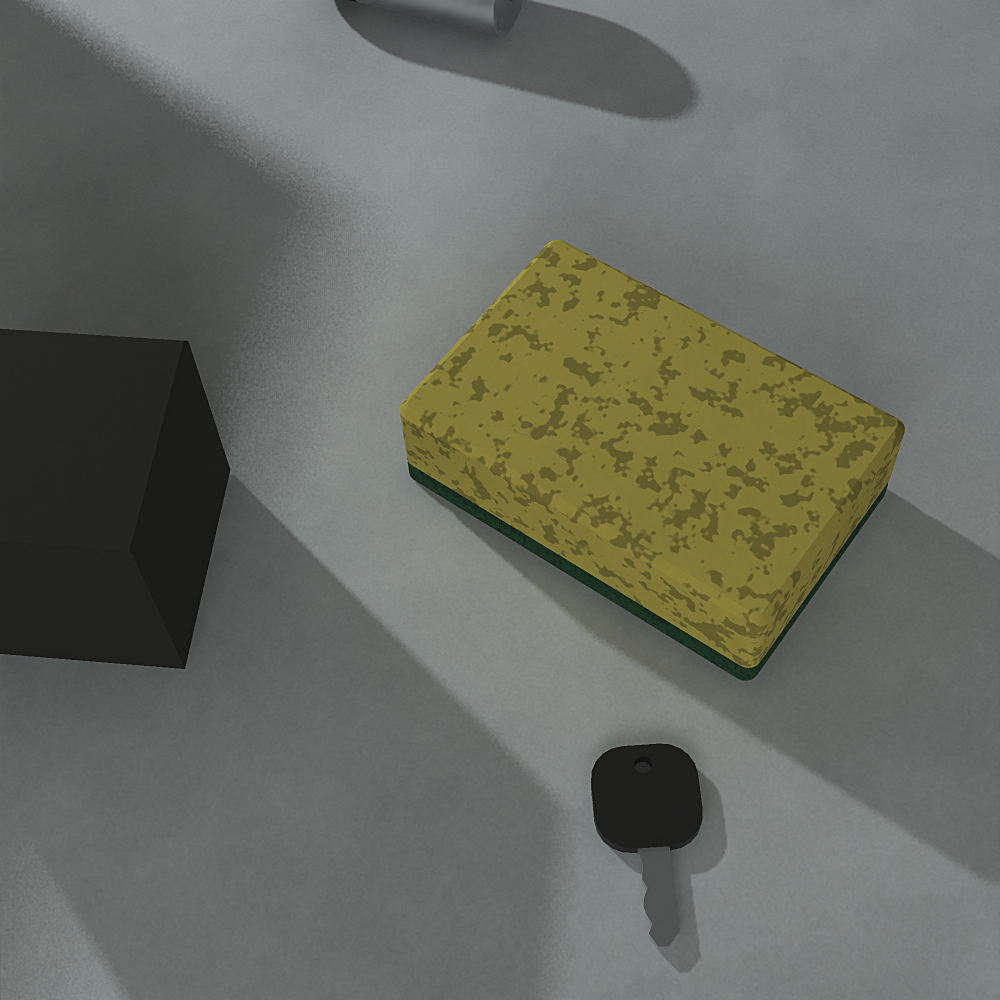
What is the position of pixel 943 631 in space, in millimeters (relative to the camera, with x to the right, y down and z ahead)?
(106, 31, 386)

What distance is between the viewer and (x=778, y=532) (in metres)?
0.367

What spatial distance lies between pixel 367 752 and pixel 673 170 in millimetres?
195

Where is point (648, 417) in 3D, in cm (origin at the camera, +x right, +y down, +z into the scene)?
(3.5, -2.0, 38.4)

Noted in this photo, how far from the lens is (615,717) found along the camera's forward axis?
37.8 cm

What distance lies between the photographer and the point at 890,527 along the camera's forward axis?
402mm

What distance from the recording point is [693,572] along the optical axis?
36.2 centimetres

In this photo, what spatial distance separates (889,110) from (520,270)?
0.123 metres

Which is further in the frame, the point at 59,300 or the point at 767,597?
the point at 59,300

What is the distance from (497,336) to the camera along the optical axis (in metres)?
0.399

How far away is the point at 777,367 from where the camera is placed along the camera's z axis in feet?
1.282

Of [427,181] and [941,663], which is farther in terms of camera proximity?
[427,181]

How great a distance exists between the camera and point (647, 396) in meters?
0.388

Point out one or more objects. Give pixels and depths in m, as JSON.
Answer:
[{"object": "sponge", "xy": [651, 454], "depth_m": 0.379}]

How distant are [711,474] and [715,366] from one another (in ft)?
0.102

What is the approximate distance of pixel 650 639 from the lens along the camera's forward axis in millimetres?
388

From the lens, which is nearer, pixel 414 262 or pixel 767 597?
pixel 767 597

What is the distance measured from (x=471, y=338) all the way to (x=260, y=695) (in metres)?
0.100
